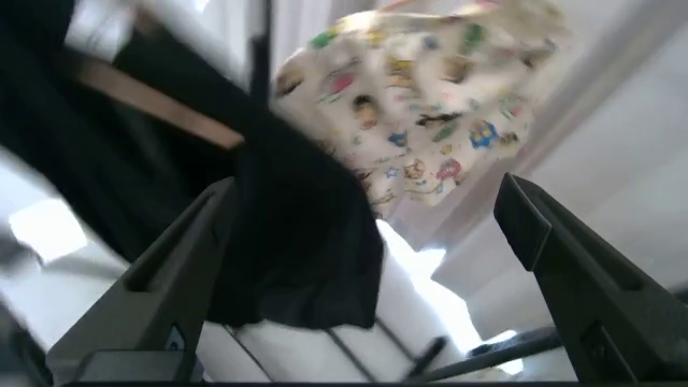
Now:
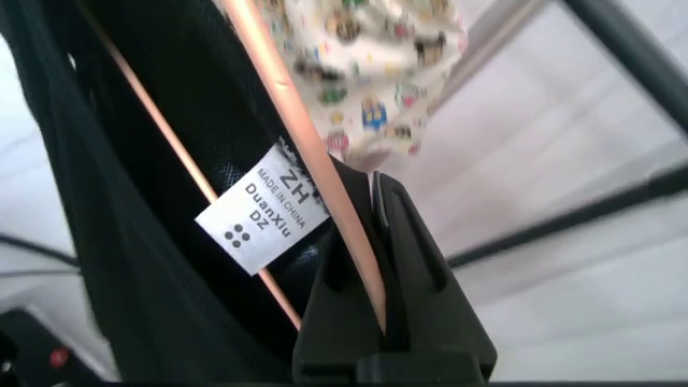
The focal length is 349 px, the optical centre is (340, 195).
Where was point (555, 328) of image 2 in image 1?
out of view
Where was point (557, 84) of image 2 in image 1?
out of view
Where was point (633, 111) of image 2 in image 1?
out of view
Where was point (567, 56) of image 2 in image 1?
out of view
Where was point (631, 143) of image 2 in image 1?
out of view
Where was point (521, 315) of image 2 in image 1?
out of view
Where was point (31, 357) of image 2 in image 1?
out of view
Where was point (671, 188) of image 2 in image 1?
out of view
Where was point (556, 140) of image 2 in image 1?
out of view
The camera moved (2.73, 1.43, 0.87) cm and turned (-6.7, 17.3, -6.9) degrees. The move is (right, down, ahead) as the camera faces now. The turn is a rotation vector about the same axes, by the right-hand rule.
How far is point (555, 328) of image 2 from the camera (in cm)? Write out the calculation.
Same point in image 1: out of view, so can't triangulate
Depth ~ 80.3 cm
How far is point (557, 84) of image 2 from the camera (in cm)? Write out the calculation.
Same point in image 1: out of view, so can't triangulate
Depth ~ 59.0 cm
